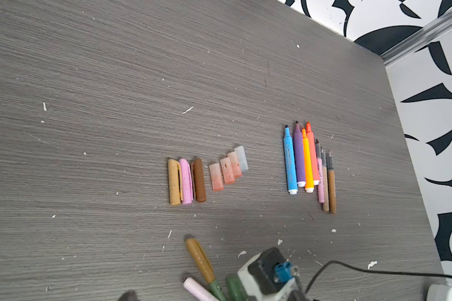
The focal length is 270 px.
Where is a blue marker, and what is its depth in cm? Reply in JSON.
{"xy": [287, 133], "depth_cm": 49.5}
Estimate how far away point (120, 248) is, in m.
0.309
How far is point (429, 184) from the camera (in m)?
0.747
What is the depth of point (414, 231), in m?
0.632
